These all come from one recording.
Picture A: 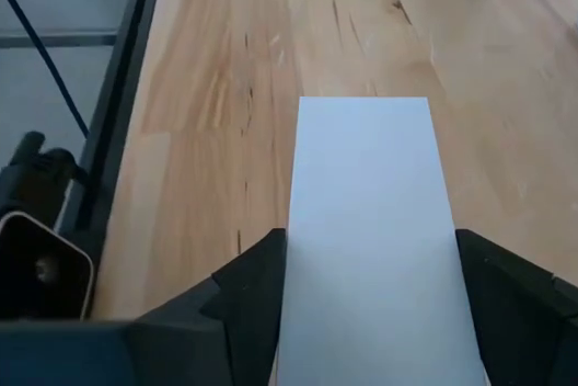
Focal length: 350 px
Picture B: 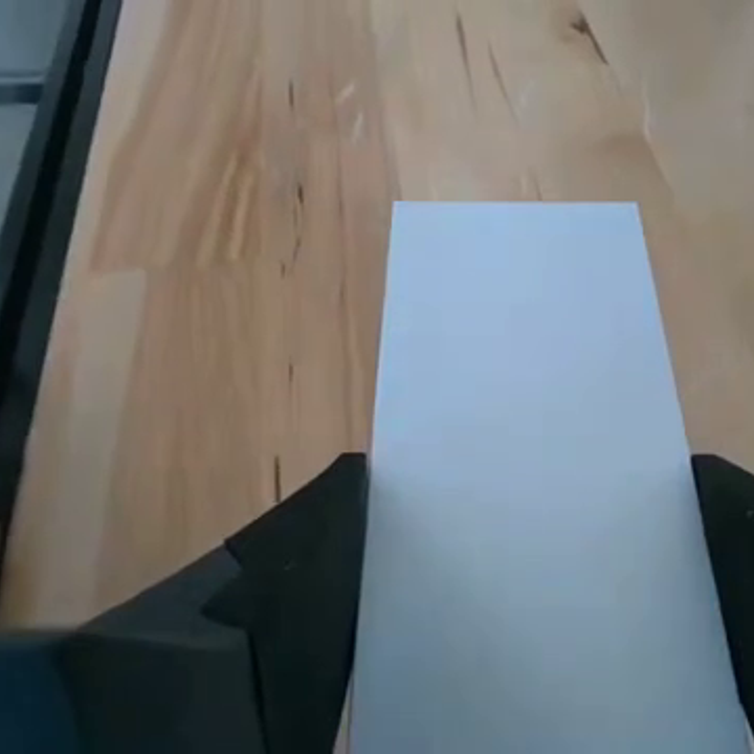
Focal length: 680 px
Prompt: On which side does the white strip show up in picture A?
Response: Right

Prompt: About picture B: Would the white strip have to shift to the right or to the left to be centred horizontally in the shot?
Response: Left

